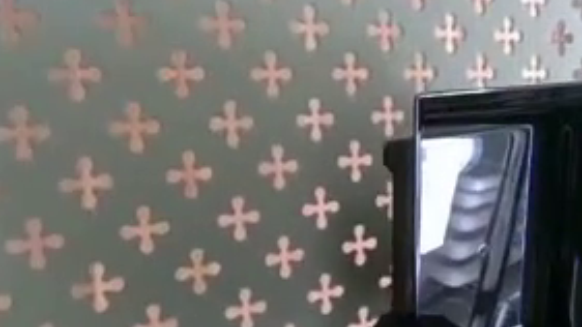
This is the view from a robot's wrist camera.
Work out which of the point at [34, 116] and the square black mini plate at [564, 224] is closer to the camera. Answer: the point at [34, 116]
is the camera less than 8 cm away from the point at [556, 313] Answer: nope
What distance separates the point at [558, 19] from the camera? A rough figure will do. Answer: about 15 cm
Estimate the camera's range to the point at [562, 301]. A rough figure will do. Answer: about 13 cm
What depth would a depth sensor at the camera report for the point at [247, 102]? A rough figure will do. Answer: about 11 cm
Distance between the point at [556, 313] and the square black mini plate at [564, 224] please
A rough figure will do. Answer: about 2 cm
